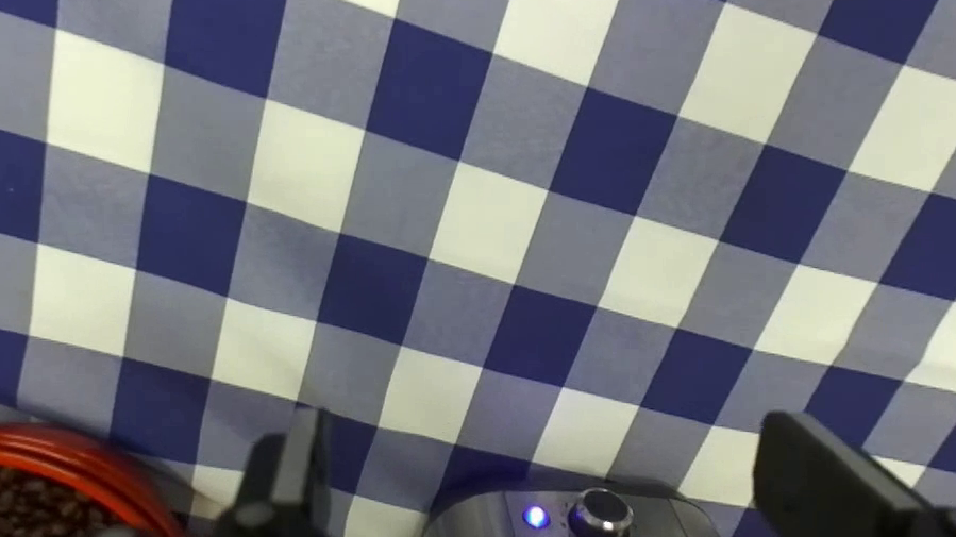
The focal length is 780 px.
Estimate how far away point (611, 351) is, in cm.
35.8
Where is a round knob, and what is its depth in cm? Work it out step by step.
Location: (601, 513)
Endpoints: (569, 515), (632, 515)
Apparent span = 632 - 569 = 63 px
Real span ≈ 2.7 cm
Distance from the camera = focal length * real span / apparent span = 780 * 2.7 / 63 = 33.4 cm
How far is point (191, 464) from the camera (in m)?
0.374
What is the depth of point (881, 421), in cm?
38.6
